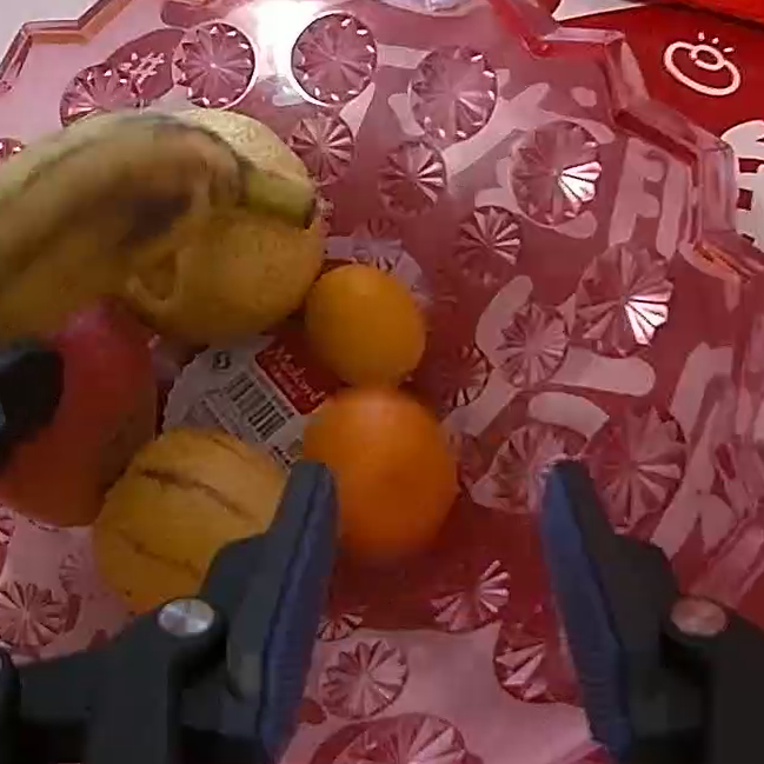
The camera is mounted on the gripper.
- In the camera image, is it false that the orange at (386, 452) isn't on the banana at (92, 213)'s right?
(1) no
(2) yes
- (2)
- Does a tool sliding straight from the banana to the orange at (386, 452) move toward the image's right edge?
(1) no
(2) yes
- (2)
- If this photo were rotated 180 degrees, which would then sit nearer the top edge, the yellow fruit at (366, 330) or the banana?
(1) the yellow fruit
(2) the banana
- (1)
